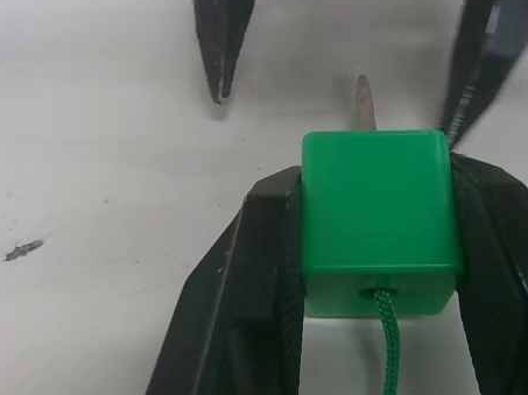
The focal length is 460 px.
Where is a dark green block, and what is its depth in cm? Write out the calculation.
Pixel: (379, 218)
Endpoints: (303, 272), (462, 271)
Apparent span = √((462 − 303)² + (272 − 271)²) = 159 px
Actual span ≈ 2.6 cm
Depth = focal length × actual span ÷ apparent span = 460 × 2.6 ÷ 159 = 7.5 cm
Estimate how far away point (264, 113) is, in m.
0.123
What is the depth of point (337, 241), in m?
0.078
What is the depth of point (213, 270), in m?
0.068
